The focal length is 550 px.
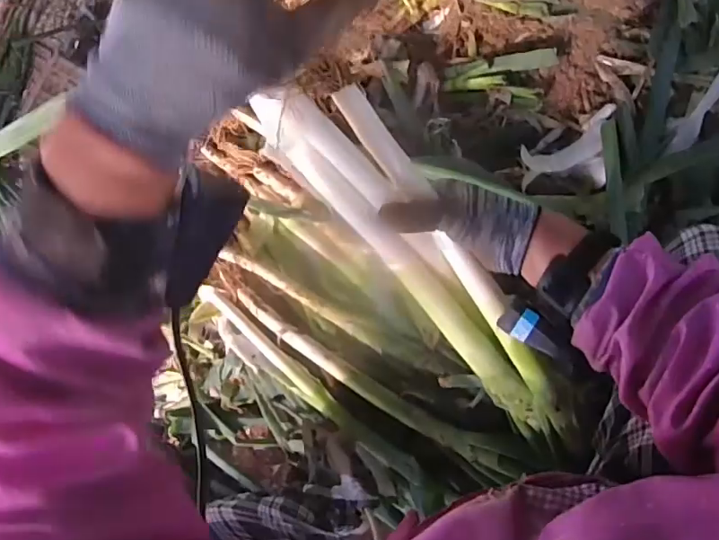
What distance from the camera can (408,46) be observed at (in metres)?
1.099

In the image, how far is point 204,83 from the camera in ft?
0.612

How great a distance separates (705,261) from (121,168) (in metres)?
0.376

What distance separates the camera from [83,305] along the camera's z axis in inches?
8.08

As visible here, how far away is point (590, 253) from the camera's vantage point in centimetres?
38.6

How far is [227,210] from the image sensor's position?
0.254 metres

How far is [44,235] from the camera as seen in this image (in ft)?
0.622

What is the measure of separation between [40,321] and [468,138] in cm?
91.1

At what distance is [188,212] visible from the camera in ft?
0.785

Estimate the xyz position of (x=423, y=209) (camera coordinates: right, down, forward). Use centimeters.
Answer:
(4.8, -4.5, 41.0)

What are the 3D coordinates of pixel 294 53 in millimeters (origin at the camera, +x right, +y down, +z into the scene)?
(-26, -85, 207)

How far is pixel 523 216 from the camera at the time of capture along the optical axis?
0.406 m

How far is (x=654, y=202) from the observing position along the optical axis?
783 mm

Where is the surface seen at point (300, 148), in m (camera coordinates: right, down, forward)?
(-0.042, -0.086, 0.384)
